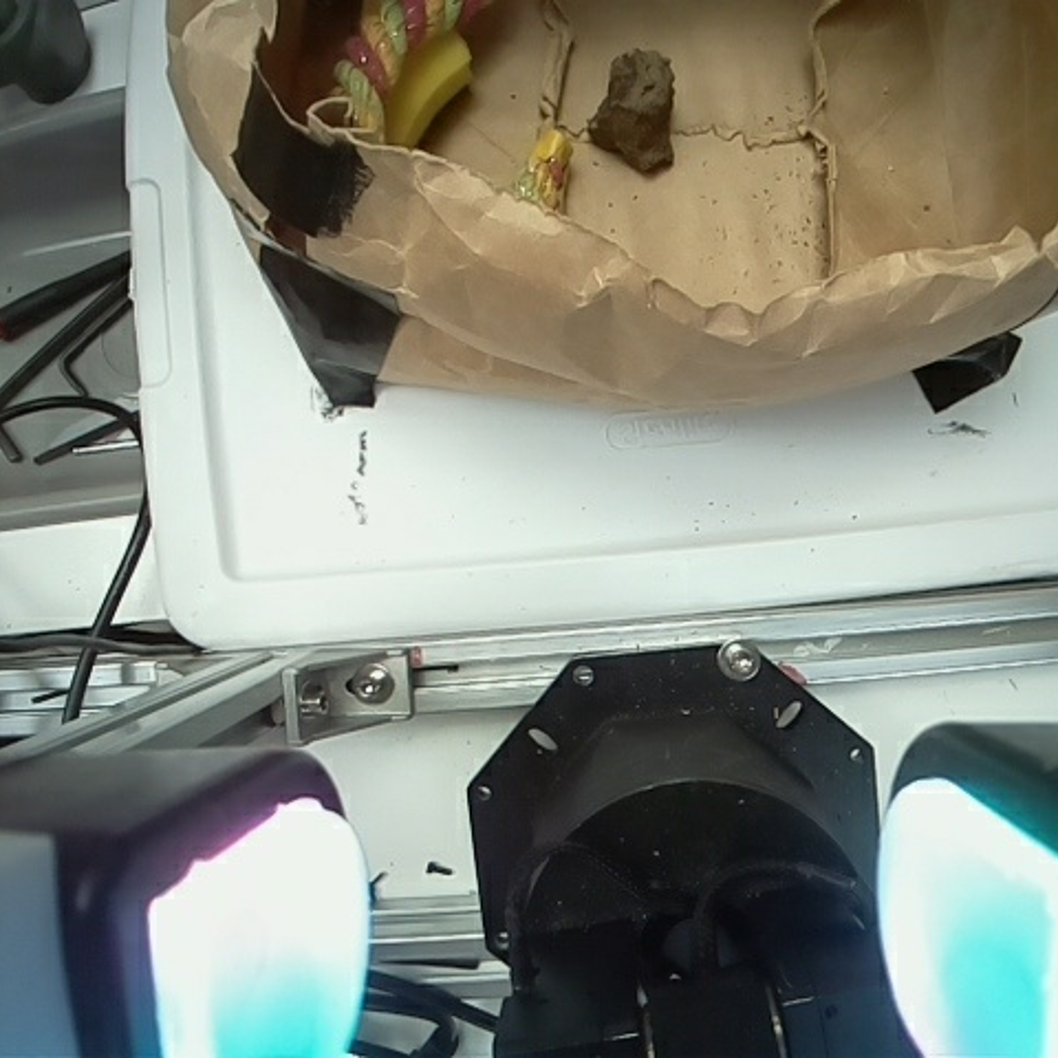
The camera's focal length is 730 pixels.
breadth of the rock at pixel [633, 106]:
2.8 centimeters
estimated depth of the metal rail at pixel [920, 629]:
26.9 centimeters
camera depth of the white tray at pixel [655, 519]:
27.4 centimeters
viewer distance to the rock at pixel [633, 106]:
25.2 centimeters
